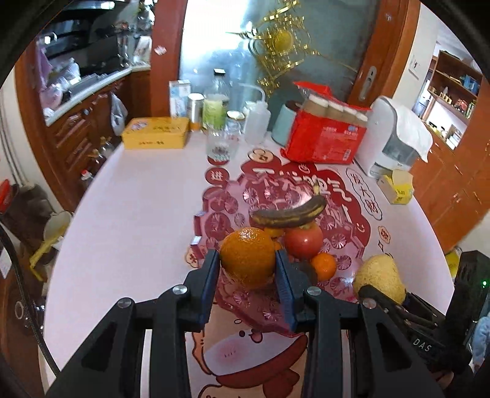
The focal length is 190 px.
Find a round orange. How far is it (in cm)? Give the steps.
Location: (247, 253)
Edges: (220, 257), (274, 257)
Size in the image = 274 − 220 = 54 px
Physical size ≈ 3.3 cm
Distance from the camera = focal length × physical size / size in the image = 190 × 3.3 / 54 = 11.6 cm
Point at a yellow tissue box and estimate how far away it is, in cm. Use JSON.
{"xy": [143, 133], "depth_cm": 41.6}
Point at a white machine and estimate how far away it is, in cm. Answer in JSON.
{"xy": [382, 154], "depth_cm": 47.7}
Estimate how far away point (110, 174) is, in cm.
36.7
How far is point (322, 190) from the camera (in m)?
0.459
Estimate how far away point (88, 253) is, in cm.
24.1
